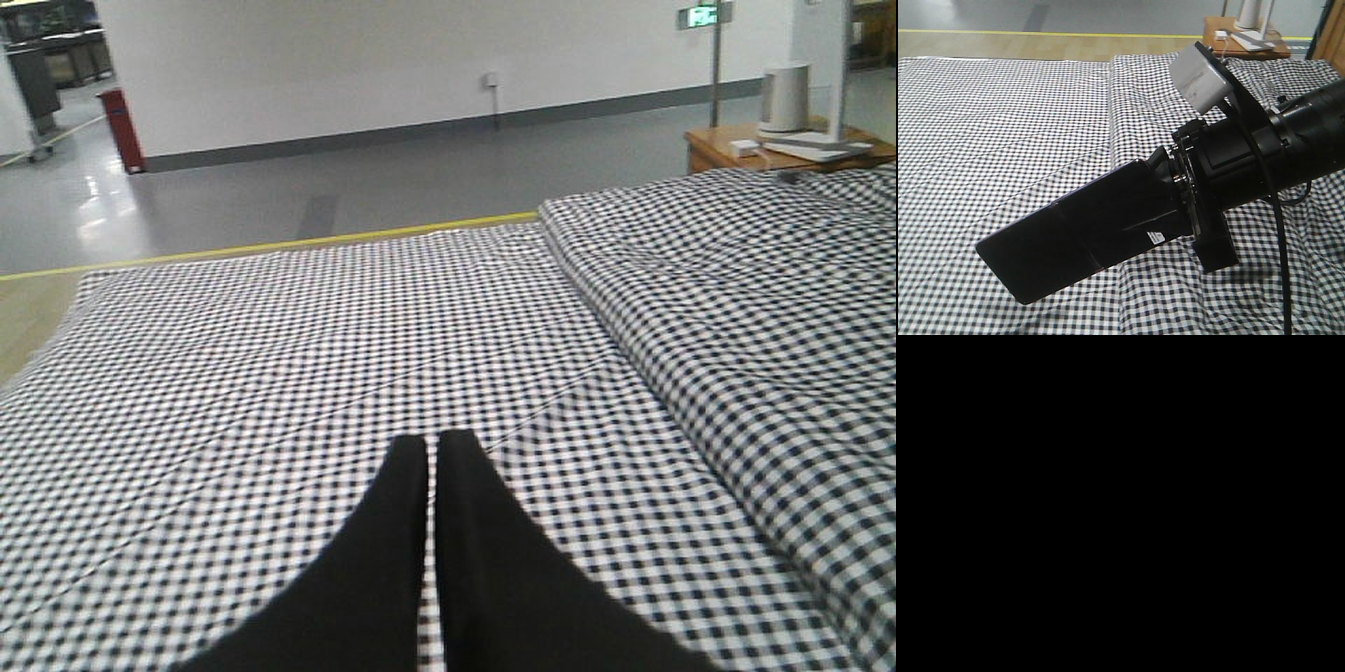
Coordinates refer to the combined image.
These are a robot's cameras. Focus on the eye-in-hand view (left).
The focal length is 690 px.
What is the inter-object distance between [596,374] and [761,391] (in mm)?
247

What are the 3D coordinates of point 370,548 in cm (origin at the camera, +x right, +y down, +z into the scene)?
(-0.7, 2.8, 8.1)

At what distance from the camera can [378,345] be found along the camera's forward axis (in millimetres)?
1123

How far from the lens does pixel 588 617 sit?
0.218 ft

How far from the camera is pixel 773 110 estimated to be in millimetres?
1916

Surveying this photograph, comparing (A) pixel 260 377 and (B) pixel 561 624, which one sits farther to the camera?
(A) pixel 260 377

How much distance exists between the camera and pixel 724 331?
35.37 inches

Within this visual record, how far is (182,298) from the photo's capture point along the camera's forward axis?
1.40 meters

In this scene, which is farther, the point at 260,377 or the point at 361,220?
the point at 361,220

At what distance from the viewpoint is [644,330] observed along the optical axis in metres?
0.95

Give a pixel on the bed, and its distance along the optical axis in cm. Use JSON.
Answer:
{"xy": [281, 351], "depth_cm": 114.1}

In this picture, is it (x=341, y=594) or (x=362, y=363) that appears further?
(x=362, y=363)

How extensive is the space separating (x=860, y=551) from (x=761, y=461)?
13.1cm

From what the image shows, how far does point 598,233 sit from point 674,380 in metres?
0.51

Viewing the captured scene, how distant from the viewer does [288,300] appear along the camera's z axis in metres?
1.33

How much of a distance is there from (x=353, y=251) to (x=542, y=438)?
2.653 ft

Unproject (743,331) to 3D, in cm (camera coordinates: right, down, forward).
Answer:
(39.4, 3.1, 89.1)

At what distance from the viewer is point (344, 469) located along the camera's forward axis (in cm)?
84.6
